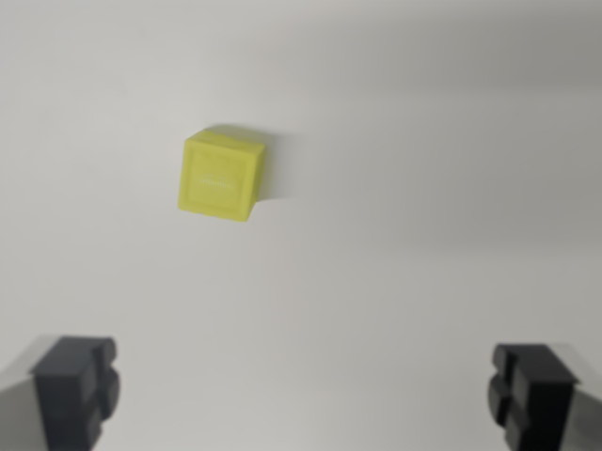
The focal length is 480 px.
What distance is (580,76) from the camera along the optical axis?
37.7 cm

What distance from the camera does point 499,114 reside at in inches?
15.29

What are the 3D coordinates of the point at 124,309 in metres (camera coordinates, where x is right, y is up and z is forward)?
(-0.176, -0.079, 0.458)

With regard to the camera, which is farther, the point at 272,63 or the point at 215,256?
the point at 215,256

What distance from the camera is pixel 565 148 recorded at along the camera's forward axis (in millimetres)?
396

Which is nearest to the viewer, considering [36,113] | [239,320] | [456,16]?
[456,16]

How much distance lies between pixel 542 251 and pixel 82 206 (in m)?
0.41

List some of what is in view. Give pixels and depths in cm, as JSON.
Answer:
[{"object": "small yellow cube", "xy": [221, 176], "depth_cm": 35.9}]

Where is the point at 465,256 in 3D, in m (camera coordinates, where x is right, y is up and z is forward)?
(0.141, -0.026, 0.429)

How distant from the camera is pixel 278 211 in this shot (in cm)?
42.1

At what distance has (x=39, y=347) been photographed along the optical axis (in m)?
0.10

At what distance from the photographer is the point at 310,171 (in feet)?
1.34

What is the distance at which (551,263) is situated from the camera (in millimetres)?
428

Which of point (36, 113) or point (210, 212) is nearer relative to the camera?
point (210, 212)

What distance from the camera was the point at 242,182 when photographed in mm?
361

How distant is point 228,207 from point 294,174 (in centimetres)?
7.3

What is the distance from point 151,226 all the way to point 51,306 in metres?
0.13

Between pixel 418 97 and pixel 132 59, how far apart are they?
23.1 centimetres
